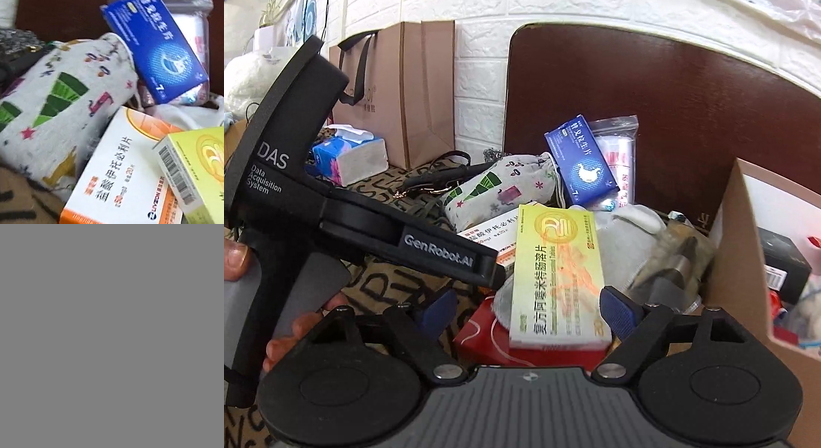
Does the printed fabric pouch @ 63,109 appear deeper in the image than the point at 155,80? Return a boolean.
false
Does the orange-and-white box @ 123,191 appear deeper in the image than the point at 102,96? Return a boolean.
false
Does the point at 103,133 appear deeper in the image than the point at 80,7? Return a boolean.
false
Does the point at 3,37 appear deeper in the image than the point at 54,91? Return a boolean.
true
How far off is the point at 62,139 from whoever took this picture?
around 7.1 in
